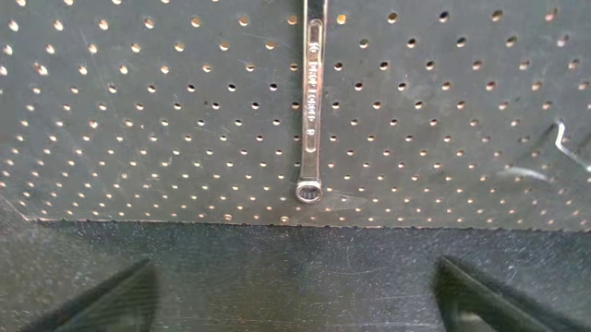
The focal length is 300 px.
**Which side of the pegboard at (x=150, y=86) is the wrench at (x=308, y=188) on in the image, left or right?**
right

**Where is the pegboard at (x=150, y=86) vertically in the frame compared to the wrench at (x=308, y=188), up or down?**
up

